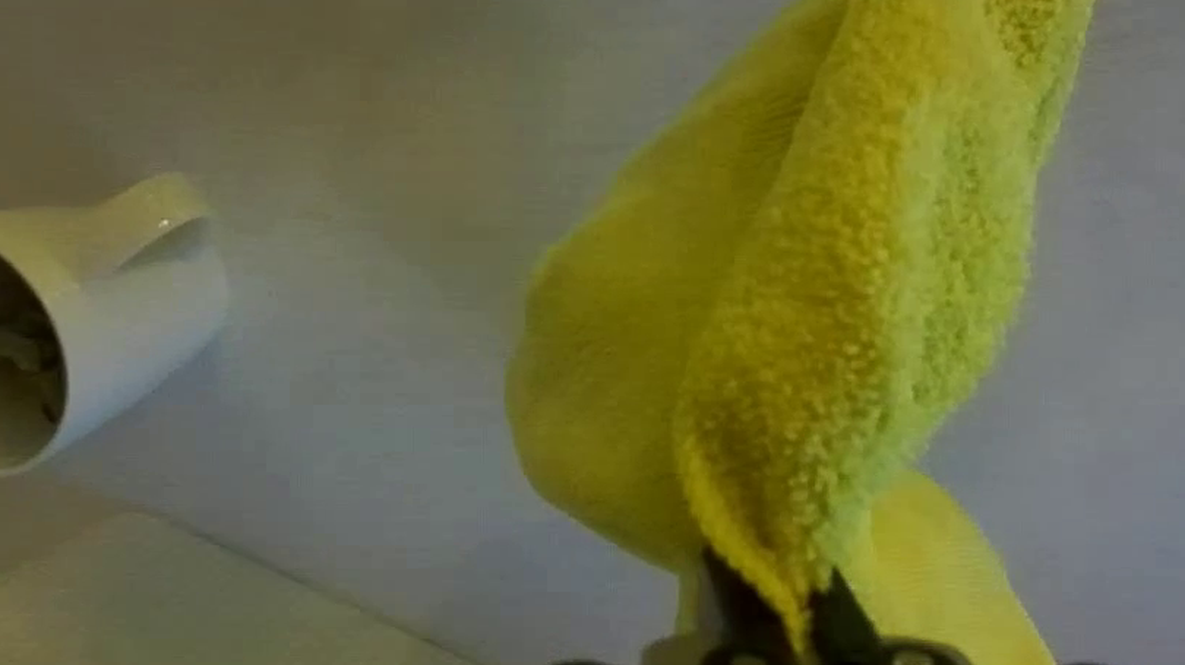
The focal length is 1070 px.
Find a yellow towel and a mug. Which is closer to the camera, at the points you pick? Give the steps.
Yellow towel: pixel (776, 300), depth ≈ 14.4 cm
Mug: pixel (60, 329), depth ≈ 32.4 cm
Comparison: 14.4 < 32.4
Answer: yellow towel
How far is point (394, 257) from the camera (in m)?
0.40
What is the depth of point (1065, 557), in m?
0.38
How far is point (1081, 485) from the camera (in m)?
0.37
